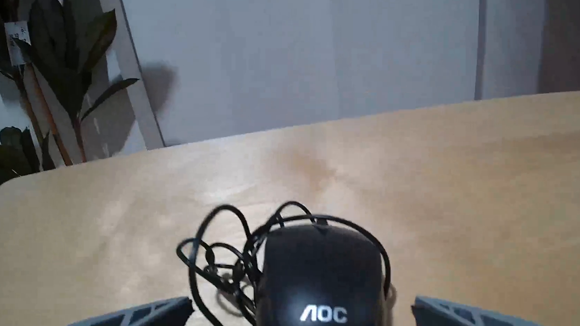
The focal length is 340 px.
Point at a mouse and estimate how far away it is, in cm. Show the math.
Location: (320, 286)
Edge pixels: (255, 311), (384, 307)
Size in pixels = √((384 − 255)² + (311 − 307)²) = 129 px
Real size ≈ 5.1 cm
Distance = focal length × real size ÷ size in pixels = 340 × 5.1 ÷ 129 = 13.4 cm
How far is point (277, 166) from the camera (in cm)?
34.0
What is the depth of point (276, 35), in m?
1.264
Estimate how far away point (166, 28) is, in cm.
121.0
